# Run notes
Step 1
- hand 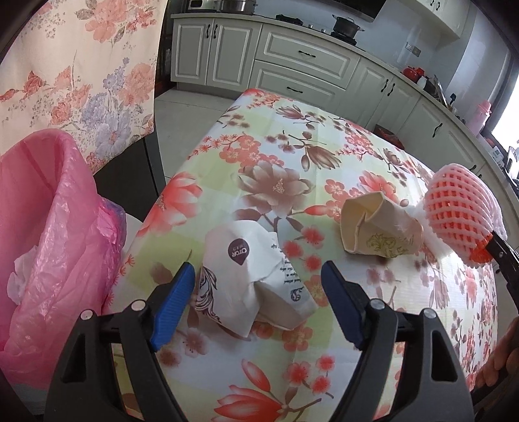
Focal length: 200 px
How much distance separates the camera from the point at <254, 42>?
approximately 1.077 m
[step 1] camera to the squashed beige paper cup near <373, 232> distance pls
approximately 0.172 m
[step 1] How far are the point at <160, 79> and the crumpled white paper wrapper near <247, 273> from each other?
approximately 2.145 m
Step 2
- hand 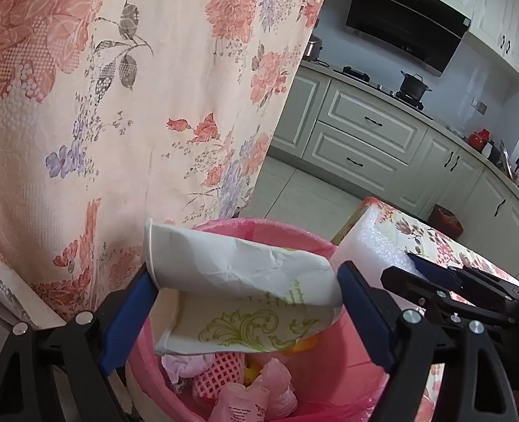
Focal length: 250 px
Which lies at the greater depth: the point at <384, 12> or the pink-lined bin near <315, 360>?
the point at <384, 12>
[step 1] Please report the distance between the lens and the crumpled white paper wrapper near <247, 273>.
approximately 0.103 m
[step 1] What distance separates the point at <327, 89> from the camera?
approximately 1.257 m
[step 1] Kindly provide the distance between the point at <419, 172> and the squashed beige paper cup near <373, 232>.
approximately 0.317 m
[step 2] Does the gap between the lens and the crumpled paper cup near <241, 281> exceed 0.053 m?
yes
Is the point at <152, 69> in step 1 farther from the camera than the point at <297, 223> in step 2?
no
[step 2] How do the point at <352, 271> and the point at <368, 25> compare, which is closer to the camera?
the point at <352, 271>
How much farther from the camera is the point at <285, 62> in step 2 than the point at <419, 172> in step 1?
0.146 m
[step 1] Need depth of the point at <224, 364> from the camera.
approximately 0.112 m
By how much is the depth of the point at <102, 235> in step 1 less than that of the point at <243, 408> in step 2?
0.079 m
